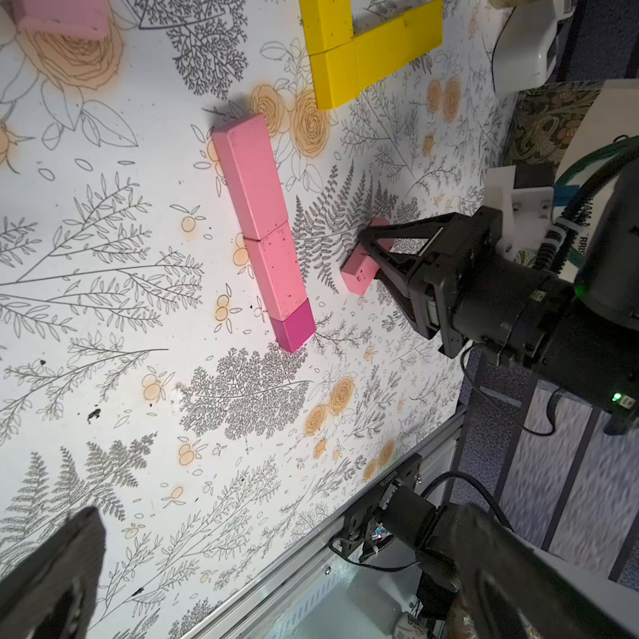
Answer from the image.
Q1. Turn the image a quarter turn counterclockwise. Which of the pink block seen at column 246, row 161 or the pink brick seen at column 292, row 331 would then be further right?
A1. The pink brick.

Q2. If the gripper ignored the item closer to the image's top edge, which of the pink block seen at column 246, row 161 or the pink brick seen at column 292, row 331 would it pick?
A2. The pink brick.

